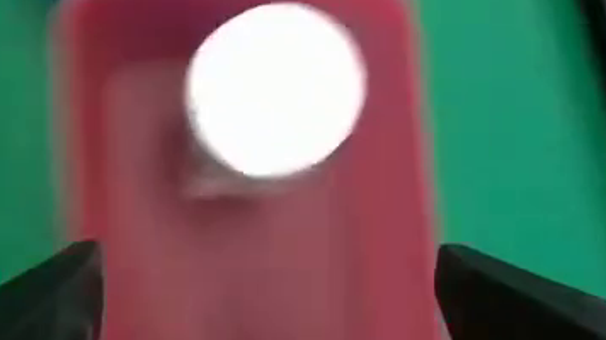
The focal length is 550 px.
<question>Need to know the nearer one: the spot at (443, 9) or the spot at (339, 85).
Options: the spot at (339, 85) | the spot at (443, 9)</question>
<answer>the spot at (339, 85)</answer>
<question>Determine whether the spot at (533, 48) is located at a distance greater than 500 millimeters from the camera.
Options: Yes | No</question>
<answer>No</answer>
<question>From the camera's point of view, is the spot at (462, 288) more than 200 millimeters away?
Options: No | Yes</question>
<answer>No</answer>
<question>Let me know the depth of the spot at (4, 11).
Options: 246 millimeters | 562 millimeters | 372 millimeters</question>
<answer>246 millimeters</answer>
